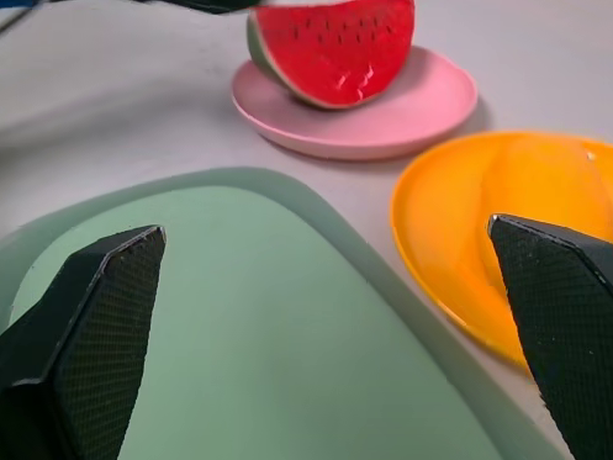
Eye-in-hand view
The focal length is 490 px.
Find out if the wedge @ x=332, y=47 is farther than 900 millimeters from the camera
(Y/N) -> N
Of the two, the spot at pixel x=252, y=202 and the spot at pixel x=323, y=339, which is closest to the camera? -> spot at pixel x=323, y=339
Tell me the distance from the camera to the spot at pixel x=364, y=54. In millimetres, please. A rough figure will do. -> 379
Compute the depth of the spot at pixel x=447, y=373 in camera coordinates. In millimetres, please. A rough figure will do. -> 211
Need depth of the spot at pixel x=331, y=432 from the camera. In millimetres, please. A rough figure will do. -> 190
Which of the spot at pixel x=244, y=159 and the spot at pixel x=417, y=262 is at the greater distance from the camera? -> spot at pixel x=244, y=159
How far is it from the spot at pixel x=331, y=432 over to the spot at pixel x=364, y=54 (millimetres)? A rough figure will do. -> 288
